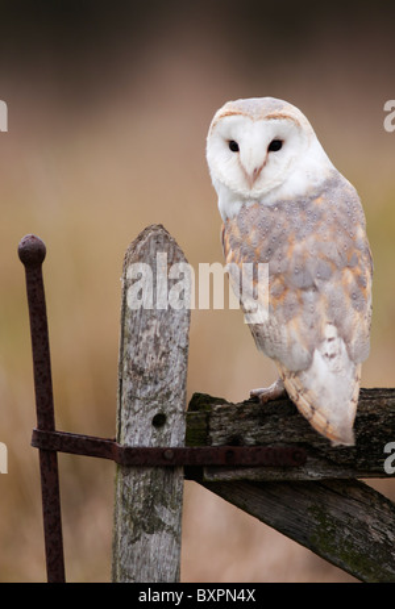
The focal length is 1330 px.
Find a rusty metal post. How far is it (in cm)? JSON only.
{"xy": [45, 405], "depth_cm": 122.9}
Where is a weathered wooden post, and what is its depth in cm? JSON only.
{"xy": [152, 407], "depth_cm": 119.3}
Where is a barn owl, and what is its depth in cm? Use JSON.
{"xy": [296, 255], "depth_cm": 125.1}
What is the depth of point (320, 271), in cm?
124.1
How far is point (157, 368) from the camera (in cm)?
118.8
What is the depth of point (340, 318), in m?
1.23
